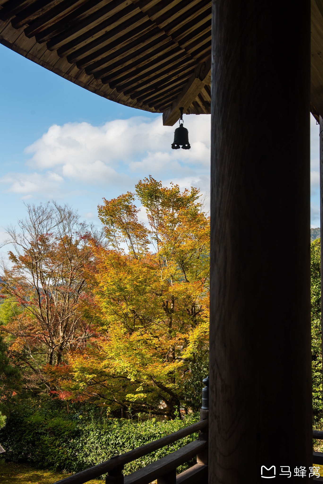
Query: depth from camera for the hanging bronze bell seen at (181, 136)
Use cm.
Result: 440.5 centimeters
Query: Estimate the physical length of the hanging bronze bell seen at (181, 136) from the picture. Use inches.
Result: 16.9 inches
